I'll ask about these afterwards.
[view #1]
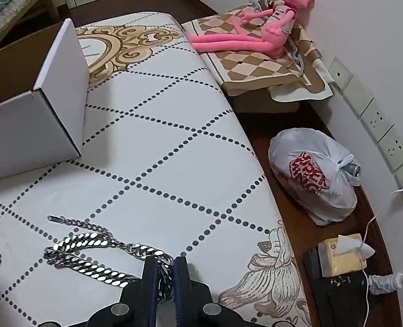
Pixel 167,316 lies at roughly 10.6 centimetres from the camera.
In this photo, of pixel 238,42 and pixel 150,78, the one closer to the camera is pixel 150,78.
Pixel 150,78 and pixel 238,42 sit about 56.4 centimetres from each other.
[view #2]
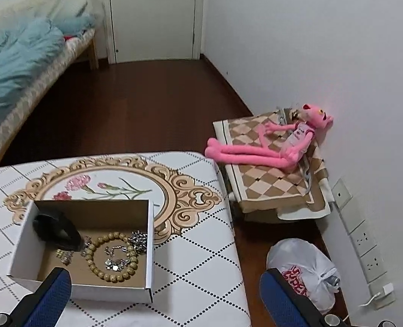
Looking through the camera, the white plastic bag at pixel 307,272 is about 58.2 centimetres away.
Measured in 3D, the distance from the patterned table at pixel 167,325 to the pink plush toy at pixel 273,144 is 81.3 centimetres.
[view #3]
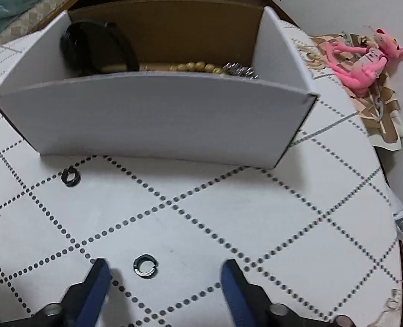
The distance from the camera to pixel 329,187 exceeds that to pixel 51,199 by 2.2 centimetres.
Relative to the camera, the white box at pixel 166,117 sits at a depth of 12.0 centimetres.
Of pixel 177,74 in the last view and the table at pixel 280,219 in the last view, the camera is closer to pixel 177,74 in the last view.
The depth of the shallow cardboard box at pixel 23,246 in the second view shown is 22.2 centimetres.
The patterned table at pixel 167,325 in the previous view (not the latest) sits 23.5 centimetres from the camera.
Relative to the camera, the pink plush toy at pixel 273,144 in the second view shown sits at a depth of 92.2 centimetres.
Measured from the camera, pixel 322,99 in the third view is 21.0 centimetres away.
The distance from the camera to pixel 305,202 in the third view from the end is 56.2 centimetres.
